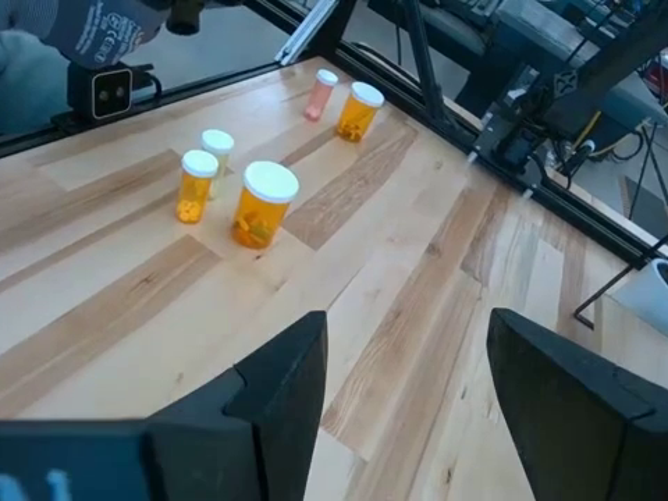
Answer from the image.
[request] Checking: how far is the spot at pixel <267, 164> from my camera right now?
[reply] 38.2 centimeters
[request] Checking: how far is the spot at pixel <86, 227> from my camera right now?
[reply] 35.4 centimeters
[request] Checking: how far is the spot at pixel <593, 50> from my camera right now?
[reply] 101.8 centimeters
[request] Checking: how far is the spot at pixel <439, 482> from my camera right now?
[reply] 31.9 centimeters
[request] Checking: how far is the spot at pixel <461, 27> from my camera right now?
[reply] 102.9 centimeters
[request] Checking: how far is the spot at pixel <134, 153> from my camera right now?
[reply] 43.0 centimeters
